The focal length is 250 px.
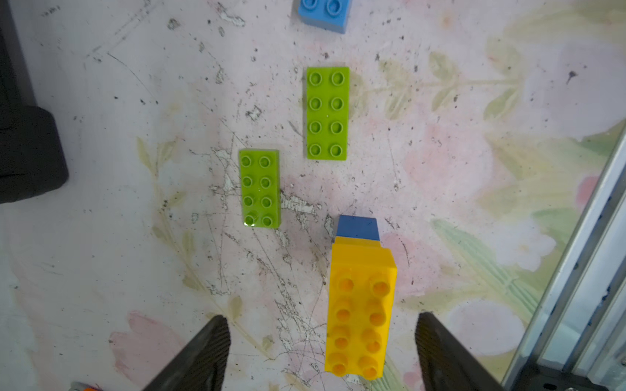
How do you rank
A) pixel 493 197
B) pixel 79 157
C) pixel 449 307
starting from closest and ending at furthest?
pixel 493 197 < pixel 449 307 < pixel 79 157

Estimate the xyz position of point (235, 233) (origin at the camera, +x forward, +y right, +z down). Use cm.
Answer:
(24.1, -7.3, 3.3)

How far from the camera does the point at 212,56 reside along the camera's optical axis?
0.199 meters

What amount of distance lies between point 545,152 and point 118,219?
1.248 ft

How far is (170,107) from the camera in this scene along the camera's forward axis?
8.53 inches

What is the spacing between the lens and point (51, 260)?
29.2cm

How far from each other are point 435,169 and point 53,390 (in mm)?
552

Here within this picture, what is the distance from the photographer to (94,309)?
302mm

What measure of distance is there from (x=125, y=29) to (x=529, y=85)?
1.021ft

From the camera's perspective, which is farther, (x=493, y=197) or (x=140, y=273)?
(x=140, y=273)

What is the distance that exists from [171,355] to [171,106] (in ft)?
0.867

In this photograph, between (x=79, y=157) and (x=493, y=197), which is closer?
(x=493, y=197)

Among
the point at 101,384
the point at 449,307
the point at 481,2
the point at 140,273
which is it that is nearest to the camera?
the point at 481,2

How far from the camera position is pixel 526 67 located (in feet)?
0.534

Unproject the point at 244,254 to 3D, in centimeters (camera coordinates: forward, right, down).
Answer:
(24.6, -6.6, 5.3)

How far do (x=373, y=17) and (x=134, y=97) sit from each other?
0.207 metres

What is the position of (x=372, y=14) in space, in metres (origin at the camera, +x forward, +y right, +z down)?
(0.171, 0.043, -0.120)

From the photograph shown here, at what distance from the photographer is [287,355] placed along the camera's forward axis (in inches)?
10.72

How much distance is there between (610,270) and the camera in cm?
18.8

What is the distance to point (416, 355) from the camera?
244 millimetres

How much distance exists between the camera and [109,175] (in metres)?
0.247

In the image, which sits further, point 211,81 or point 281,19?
point 211,81

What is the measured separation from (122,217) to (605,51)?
41.2cm
